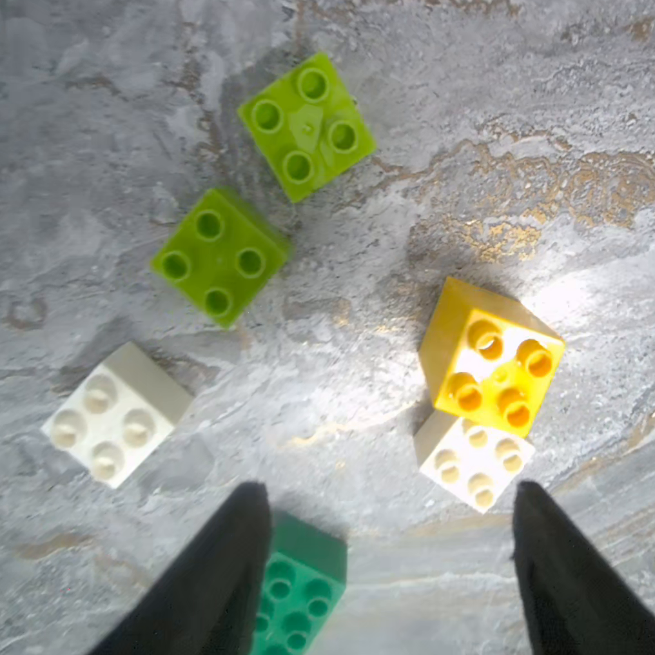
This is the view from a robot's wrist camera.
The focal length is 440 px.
Q1. Relative to the white brick at <127, 406>, is a leftward gripper move in the camera view a move toward or away from it?
A) away from
B) toward
A1. B)

Q2. If I drag the lime brick at <303, 121> straight away from the white brick at <127, 406>, which way does it move in the image, right or left?
A) right
B) left
A2. A)

Q3. Looking through the camera, which side of the yellow brick at <488, 352> does the lime brick at <303, 121> not sit on, left or right?
A) left
B) right
A3. B)

